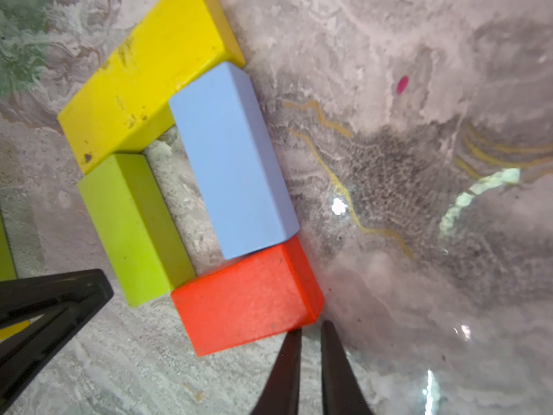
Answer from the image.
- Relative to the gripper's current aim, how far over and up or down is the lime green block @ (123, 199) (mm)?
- 81 mm left, 44 mm up.
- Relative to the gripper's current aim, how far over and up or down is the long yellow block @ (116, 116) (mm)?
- 80 mm left, 75 mm up.
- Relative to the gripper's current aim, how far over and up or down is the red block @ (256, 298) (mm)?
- 20 mm left, 19 mm up.
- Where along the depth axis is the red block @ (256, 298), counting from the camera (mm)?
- Approximately 87 mm.
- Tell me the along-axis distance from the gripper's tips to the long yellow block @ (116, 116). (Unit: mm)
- Approximately 37 mm.
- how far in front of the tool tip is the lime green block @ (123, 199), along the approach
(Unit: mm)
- Approximately 27 mm.
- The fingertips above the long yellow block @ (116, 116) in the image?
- No.
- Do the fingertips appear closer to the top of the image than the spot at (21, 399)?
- Yes.
